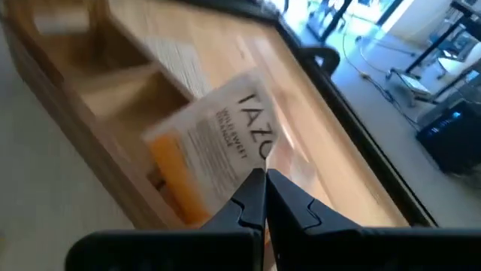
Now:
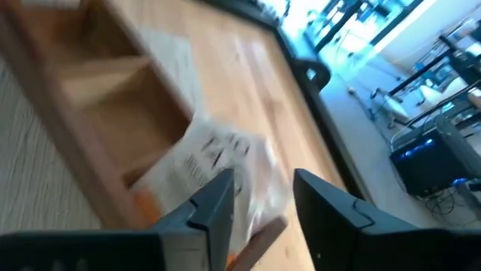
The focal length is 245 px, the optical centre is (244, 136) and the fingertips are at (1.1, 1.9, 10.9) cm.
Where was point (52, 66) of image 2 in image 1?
[71, 84]
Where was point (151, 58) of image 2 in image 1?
[159, 63]
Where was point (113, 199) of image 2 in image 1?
[144, 198]
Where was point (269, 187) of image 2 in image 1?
[290, 167]
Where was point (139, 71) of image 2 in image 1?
[151, 77]
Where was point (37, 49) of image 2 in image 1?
[56, 69]
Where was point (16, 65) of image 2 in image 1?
[41, 90]
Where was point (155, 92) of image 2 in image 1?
[169, 96]
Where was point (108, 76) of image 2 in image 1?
[124, 85]
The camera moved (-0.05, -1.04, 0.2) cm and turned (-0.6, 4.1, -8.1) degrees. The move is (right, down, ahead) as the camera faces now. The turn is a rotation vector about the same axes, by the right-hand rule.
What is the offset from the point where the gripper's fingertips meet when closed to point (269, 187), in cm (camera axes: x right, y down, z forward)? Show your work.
Same point in image 1: (290, 167)
Lens distortion: small
With the camera's turn undone = (290, 167) rotated by (0.6, -4.1, 8.1) degrees = (267, 169)
Parallax in y = 169 - 187 = -18 px
Pixels from centre = 169 - 136 = 33 px
Depth = (focal length × move down - pixels from centre × move ahead) / parallax = (245 × (-1.04) - 33 × 0.2) / (-18) = (-254.8 - 6.6) / (-18) = -261.4 / (-18) = 14.5 cm
Right of the camera = (x - centre x) × depth / focal length = (269 - 244) × 14.5 / 245 = 1.5 cm
Down from the camera = (y - centre y) × depth / focal length = (187 - 136) × 14.5 / 245 = 3.0 cm
From the fingertips = (right, down, depth) - fingertips = (1.5, 3.0, 14.5) - (1.1, 1.9, 10.9) = (0.4, 1.1, 3.6) cm
Between the fingers? no
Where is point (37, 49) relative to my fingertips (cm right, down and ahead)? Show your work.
Same point in image 1: (56, 69)
Lens distortion: small
With the camera's turn undone = (56, 69) rotated by (0.6, -4.1, 8.1) degrees = (38, 33)
Parallax in y = 33 - 49 = -16 px
Pixels from centre = 33 - 136 = -103 px
Depth = (focal length × move down - pixels from centre × move ahead) / parallax = (245 × (-1.04) - (-103) × 0.2) / (-16) = (-254.8 - (-20.6)) / (-16) = -234.2 / (-16) = 14.6 cm
Right of the camera ≈ -12.5 cm
Down from the camera ≈ -5.3 cm
From the fingertips = (right, down, depth) - fingertips = (-12.5, -5.3, 14.6) - (1.1, 1.9, 10.9) = (-13.6, -7.2, 3.7) cm
Between the fingers? no
